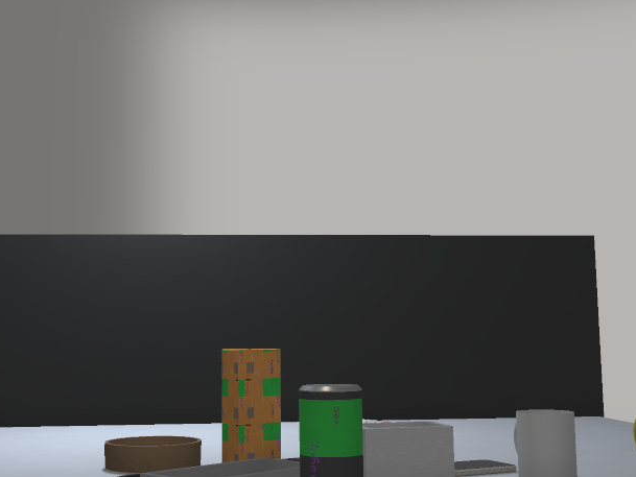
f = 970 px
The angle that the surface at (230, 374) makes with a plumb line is 0 deg.
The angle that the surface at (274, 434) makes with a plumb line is 0 deg.
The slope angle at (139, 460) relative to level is 88 deg.
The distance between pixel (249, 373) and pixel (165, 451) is 5.8 inches.
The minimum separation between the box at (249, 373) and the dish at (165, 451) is 1.2 inches.
